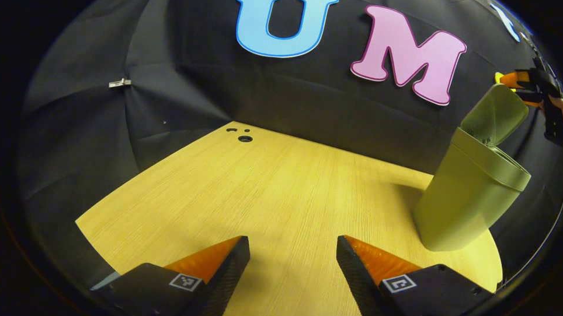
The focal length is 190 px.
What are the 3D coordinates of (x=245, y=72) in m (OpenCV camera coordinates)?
(-0.132, -0.347, 0.598)

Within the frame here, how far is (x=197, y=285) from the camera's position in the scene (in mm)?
66

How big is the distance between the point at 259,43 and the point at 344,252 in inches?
25.59

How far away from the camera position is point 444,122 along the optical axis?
467 millimetres

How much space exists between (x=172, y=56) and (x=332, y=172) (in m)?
0.809

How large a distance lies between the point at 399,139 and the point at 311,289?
618 millimetres

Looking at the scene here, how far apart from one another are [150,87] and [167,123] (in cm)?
19.6

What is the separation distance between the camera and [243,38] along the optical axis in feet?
1.642

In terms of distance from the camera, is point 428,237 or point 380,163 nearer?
point 428,237

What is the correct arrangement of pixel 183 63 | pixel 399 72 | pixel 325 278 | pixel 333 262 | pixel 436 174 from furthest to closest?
1. pixel 183 63
2. pixel 399 72
3. pixel 436 174
4. pixel 333 262
5. pixel 325 278

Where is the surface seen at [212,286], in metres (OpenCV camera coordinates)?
(-0.039, 0.080, 0.074)

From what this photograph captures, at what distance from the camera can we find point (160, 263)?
0.227 m

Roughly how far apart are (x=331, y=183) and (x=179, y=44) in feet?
2.722

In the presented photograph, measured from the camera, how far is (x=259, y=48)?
0.516 metres

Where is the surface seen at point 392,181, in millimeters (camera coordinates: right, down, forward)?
(402, 98, 588)

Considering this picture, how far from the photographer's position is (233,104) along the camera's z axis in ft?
2.321

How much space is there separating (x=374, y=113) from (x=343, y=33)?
0.324 meters

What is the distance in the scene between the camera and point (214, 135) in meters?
0.699

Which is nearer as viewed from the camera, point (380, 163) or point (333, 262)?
point (333, 262)

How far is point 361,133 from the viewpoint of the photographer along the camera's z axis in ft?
2.073

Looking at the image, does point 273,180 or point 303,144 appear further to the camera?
point 303,144

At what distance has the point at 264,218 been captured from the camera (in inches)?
15.09

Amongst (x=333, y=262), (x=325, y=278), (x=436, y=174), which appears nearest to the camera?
(x=325, y=278)
